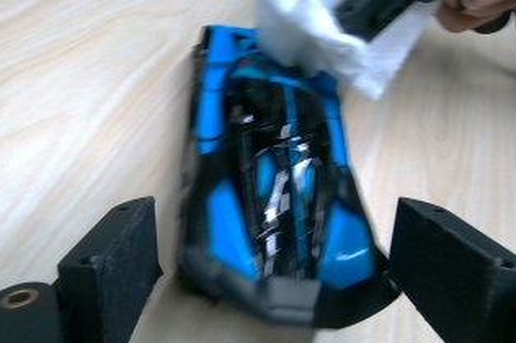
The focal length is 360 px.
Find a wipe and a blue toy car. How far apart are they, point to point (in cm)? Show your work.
Wipe: at (304, 40), depth ≈ 13.4 cm
Blue toy car: at (280, 255), depth ≈ 10.5 cm
Offset in the image plane ≈ 7.8 cm
Depth offset = 13.4 − 10.5 = 2.9 cm
Distance = √(offset in the image plane² + depth offset²) = √(7.8² + 2.9²) = 8.3 cm
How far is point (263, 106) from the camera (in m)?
0.13
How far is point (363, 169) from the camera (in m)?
0.17
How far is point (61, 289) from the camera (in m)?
0.06
